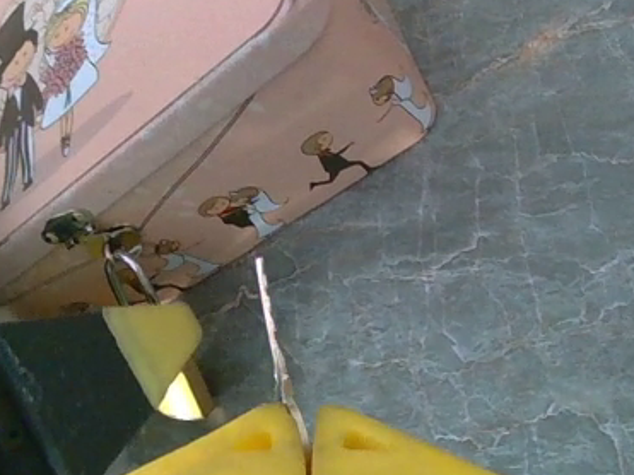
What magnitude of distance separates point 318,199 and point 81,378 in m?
0.111

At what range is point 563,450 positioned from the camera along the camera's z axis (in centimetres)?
18.8

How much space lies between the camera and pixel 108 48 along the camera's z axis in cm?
24.6

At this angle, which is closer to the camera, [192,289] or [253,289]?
[253,289]

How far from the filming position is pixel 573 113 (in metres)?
0.216

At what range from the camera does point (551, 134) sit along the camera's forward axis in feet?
0.719

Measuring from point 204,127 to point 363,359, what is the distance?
97 mm

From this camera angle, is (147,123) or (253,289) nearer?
(147,123)

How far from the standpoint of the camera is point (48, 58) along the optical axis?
275mm

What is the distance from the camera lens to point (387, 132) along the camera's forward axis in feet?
0.789

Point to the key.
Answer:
(274, 342)

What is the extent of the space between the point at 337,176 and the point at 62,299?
12.8 centimetres

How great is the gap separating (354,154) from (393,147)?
1.5 cm

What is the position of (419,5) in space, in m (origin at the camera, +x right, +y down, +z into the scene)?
(0.043, -0.097, 0.273)

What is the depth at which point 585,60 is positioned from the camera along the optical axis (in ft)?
0.719

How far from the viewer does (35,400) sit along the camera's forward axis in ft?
0.653

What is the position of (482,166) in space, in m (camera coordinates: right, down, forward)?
(0.057, -0.025, 0.231)
